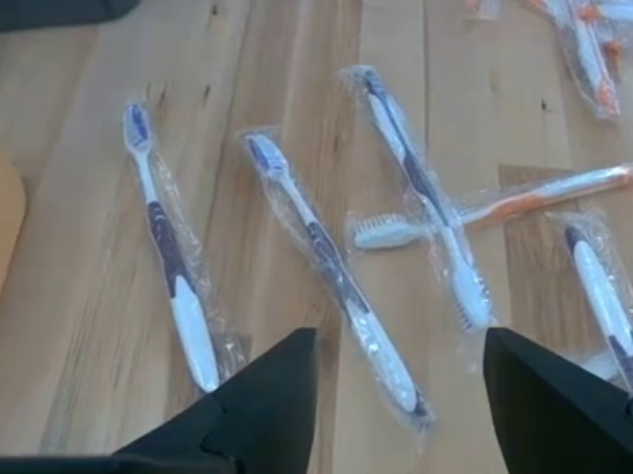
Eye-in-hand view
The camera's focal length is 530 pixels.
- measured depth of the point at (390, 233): 281 millimetres
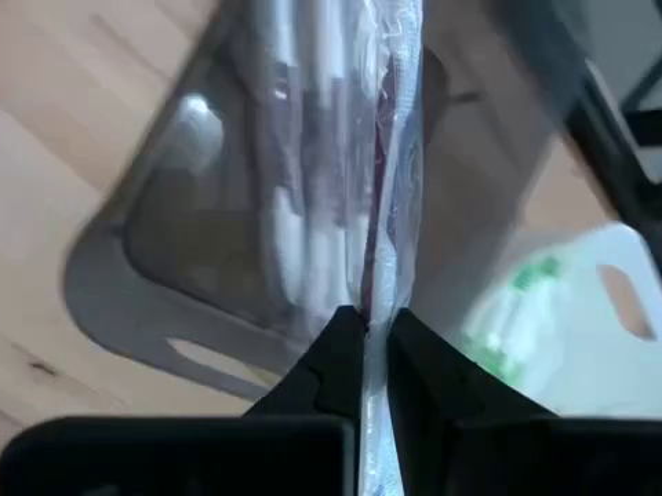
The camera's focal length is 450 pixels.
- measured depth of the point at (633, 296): 235 millimetres
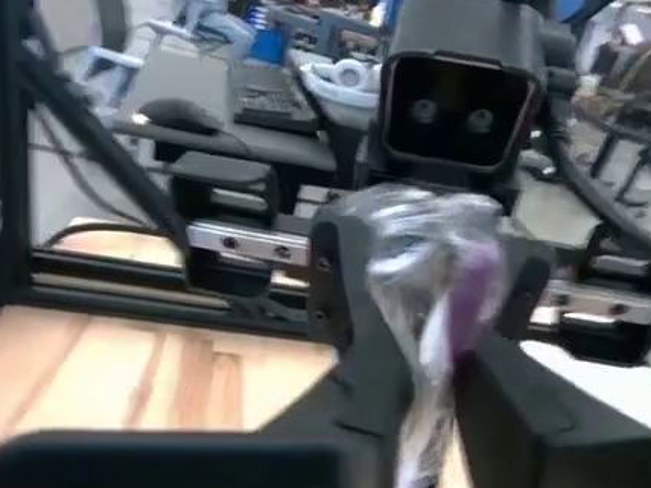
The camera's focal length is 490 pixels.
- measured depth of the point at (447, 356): 85 millimetres
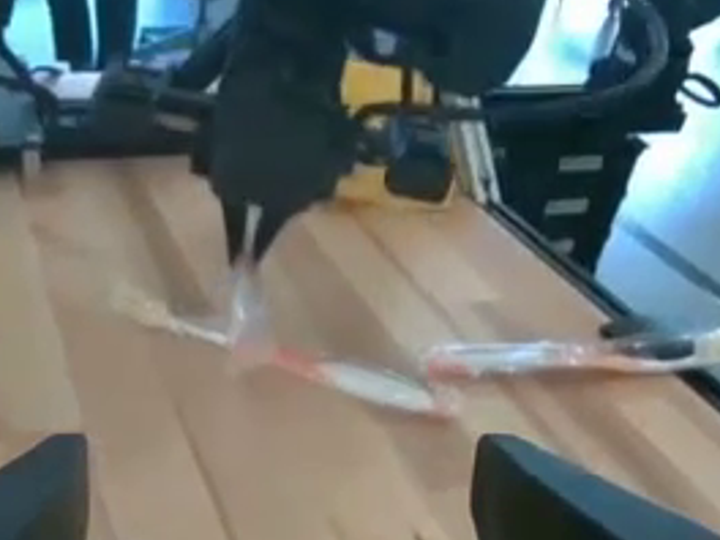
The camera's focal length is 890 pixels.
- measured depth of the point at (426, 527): 372 millimetres
